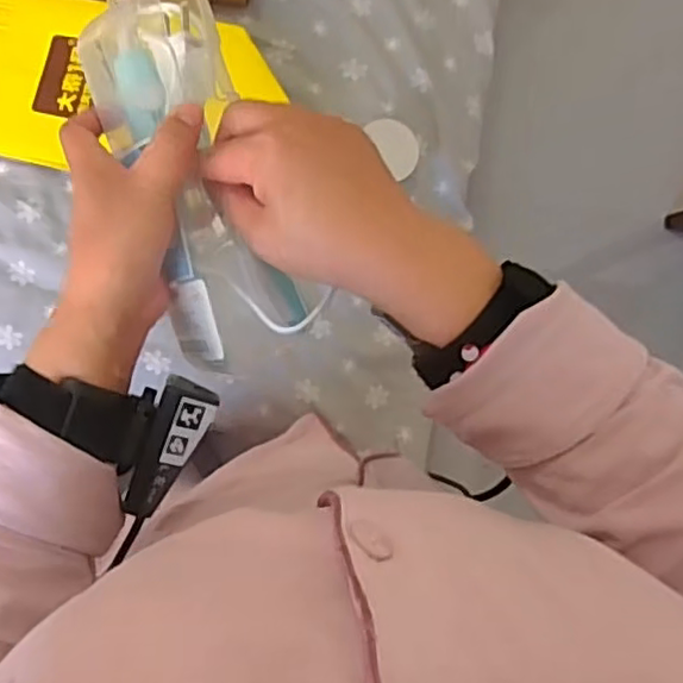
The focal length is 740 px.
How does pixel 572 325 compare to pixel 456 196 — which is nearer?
pixel 572 325

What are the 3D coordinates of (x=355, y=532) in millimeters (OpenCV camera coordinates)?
(3, 62, 241)

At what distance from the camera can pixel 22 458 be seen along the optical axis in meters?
0.301

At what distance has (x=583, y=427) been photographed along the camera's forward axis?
313mm

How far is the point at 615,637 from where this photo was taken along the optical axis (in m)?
0.219

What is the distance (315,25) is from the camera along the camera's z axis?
812 mm

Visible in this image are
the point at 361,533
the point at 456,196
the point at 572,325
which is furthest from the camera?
the point at 456,196

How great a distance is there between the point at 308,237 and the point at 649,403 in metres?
0.149

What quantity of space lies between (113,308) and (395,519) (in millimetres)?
155

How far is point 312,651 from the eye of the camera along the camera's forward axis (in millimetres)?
201

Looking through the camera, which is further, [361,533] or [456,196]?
[456,196]

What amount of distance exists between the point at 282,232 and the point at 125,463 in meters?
0.135

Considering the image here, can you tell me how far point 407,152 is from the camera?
763mm

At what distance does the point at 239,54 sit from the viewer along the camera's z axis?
0.734 m

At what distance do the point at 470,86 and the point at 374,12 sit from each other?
5.23 inches

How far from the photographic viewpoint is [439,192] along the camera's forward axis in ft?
2.756

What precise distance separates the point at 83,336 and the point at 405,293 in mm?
142

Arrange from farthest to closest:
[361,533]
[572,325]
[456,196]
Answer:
[456,196], [572,325], [361,533]

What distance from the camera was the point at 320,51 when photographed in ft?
2.657

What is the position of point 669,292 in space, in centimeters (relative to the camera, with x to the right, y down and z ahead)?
(56.4, -8.6, 145.8)

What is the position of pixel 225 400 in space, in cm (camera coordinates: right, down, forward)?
(-12.6, 6.3, 77.3)

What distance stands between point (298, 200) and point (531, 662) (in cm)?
19.2
